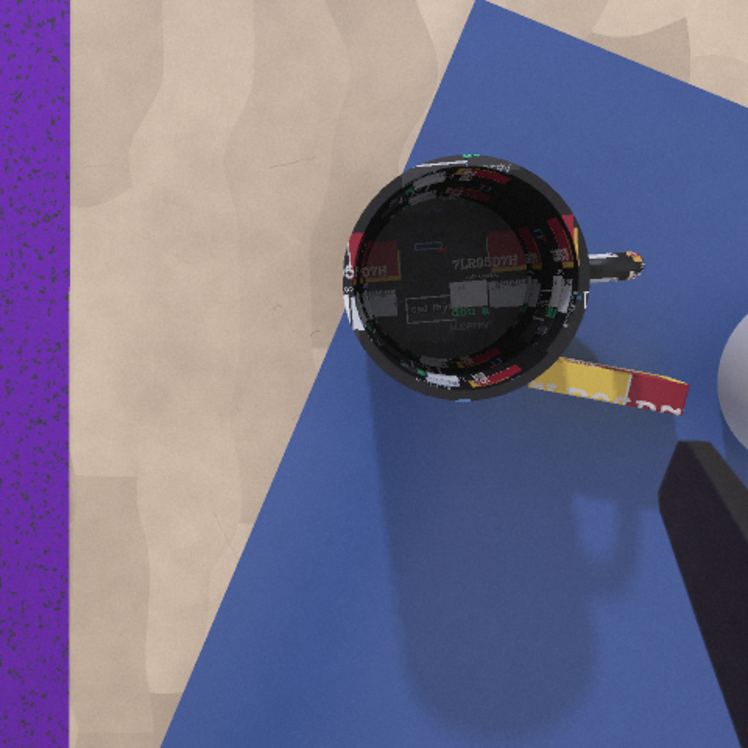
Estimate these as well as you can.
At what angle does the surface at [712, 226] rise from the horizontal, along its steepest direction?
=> 0°
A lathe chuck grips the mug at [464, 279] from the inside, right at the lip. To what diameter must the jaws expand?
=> 7.5cm
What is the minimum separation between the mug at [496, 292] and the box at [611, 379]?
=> 0.7cm
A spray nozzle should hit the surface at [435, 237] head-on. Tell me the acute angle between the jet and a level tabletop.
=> 90°
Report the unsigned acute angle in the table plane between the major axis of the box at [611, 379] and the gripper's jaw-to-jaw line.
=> 11°
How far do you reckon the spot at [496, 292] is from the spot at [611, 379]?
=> 6.1cm
